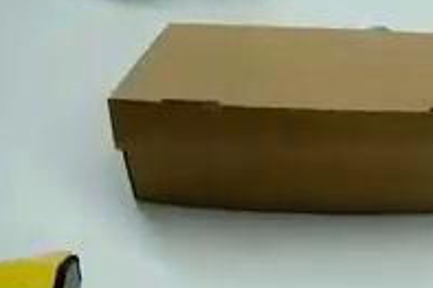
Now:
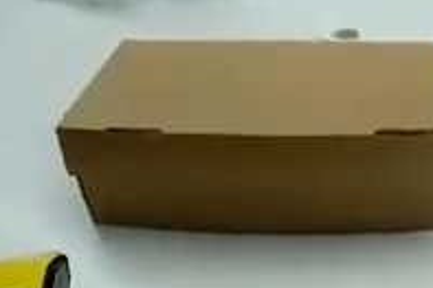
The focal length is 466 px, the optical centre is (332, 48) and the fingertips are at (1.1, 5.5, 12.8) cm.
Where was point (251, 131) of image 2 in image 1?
[308, 104]
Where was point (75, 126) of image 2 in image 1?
[129, 97]
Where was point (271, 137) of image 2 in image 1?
[328, 111]
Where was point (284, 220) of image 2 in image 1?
[330, 200]
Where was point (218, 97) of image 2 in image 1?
[272, 75]
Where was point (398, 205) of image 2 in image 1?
out of view
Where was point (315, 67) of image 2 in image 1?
[365, 50]
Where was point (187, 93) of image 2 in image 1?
[241, 70]
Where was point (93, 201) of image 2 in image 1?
[137, 177]
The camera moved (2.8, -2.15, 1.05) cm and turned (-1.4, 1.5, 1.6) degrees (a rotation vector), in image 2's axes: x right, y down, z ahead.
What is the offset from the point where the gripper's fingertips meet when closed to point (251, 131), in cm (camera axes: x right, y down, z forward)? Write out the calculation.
In image 1: (308, 104)
Lens distortion: small
With the camera's turn undone = (308, 104) rotated by (1.4, -1.5, -1.6) degrees = (297, 93)
Shift in x = 297 − 251 = 46 px
Pixels from centre = 297 − 332 = -35 px
Depth = (focal length × move right − pixels from centre × move ahead) / shift = (466 × 2.8 − (-35) × 1.05) / 46 = (1304.8 − (-36.75)) / 46 = 1341.55 / 46 = 29.2 cm
Right of the camera ≈ -5.2 cm
Down from the camera ≈ 5.3 cm
From the fingertips = (right, down, depth) − fingertips = (-5.2, 5.3, 29.2) − (1.1, 5.5, 12.8) = (-6.3, -0.2, 16.4) cm
Is that point where the fingertips would close? no
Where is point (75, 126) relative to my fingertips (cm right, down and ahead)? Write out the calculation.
In image 1: (129, 97)
Lens distortion: too large to triangulate
Depth by eye ≈ 27.5 cm
Right of the camera ≈ -17.2 cm
Down from the camera ≈ 5.2 cm
From the fingertips = (right, down, depth) − fingertips = (-17.2, 5.2, 27.5) − (1.1, 5.5, 12.8) = (-18.3, -0.3, 14.7) cm
Is that point where the fingertips would close? no
